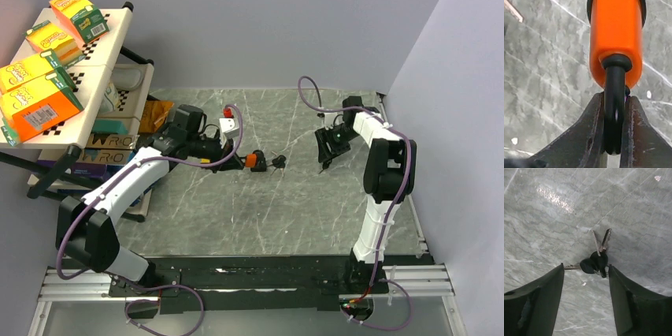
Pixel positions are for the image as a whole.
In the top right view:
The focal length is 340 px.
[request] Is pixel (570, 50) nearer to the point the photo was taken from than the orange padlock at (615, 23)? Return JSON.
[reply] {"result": false}
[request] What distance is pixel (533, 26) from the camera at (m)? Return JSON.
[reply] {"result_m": 0.365}
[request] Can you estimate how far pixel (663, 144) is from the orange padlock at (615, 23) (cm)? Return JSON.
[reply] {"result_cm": 4.6}
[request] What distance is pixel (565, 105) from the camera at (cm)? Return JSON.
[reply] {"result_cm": 35.3}
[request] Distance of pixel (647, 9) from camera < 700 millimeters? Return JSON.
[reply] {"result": true}
